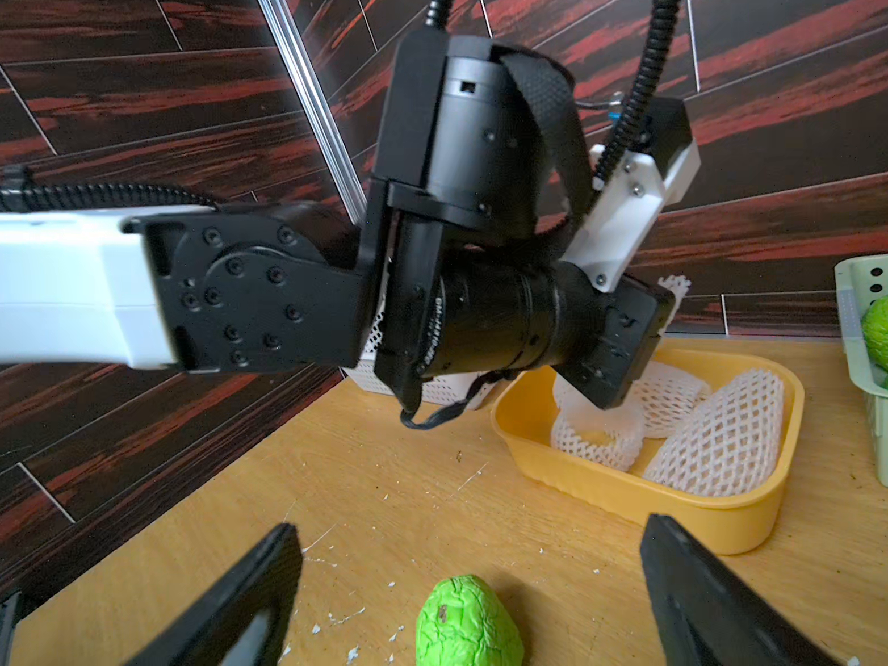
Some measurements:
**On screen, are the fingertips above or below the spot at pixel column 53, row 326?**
Below.

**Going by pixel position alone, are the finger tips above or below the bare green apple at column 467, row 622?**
Above.

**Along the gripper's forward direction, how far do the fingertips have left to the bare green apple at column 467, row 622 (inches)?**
Approximately 2.7 inches.

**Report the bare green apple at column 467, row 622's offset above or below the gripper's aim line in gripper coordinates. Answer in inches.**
Down by 6.6 inches.

